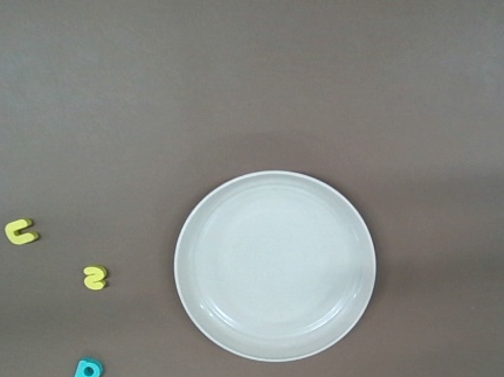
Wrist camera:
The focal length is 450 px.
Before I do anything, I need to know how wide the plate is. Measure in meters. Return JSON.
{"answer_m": 0.198}

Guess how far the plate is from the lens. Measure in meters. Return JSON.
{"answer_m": 0.462}

